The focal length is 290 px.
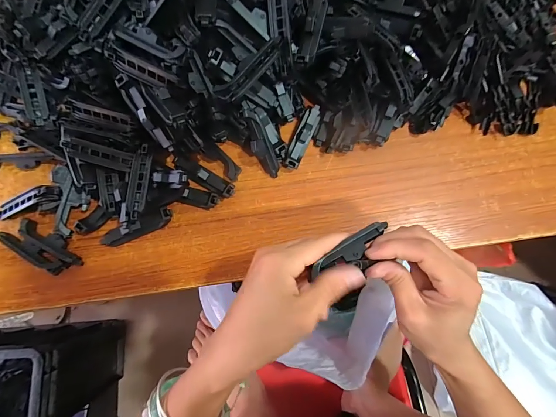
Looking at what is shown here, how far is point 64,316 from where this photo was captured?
2.791 ft

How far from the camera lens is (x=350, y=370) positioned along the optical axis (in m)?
0.370

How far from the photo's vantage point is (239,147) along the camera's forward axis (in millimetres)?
326

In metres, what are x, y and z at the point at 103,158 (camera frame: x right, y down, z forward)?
(-0.169, -0.049, 0.284)

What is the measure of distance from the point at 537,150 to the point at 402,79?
0.574ft

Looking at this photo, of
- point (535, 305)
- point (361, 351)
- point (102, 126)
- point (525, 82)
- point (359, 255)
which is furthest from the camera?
point (535, 305)

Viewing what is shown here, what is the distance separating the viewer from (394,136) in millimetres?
324

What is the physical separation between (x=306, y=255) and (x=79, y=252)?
24.4cm

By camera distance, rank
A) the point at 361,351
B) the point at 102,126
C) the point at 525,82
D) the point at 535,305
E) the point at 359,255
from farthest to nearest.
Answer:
the point at 535,305 → the point at 361,351 → the point at 525,82 → the point at 102,126 → the point at 359,255

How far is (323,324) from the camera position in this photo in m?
0.514

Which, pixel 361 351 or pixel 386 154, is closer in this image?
pixel 386 154

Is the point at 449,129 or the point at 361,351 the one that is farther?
the point at 361,351

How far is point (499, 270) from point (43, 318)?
1.357 m

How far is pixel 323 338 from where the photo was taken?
0.470 meters

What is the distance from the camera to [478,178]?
31.3cm

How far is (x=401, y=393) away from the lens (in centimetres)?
44.9

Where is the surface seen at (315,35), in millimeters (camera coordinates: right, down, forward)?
(35, -160, 266)

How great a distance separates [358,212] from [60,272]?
1.006ft

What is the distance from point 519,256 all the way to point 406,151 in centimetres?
125.6

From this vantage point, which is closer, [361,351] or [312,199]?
[312,199]

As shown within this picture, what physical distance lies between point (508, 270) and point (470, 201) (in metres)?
0.785

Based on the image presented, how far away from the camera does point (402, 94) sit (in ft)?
0.955

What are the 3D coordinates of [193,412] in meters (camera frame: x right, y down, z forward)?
(-0.061, 0.146, 0.213)
